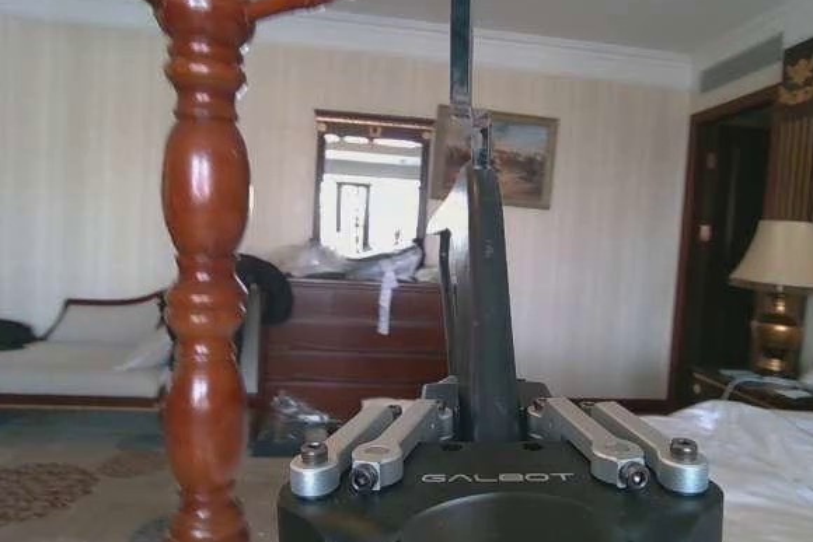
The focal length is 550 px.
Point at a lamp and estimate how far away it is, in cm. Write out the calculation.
Pixel: (782, 261)
Opposite edges: (766, 220), (796, 352)
Apparent size = √((796 - 766)² + (352 - 220)²) = 135 px
Physical size ≈ 63.1 cm
Depth = focal length · physical size / apparent size = 550 · 63.1 / 135 = 257.1 cm
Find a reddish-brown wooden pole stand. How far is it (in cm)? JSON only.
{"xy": [203, 9], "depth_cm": 48.4}
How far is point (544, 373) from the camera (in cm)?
382.9
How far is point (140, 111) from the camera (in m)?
3.35
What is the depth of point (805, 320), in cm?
274.2
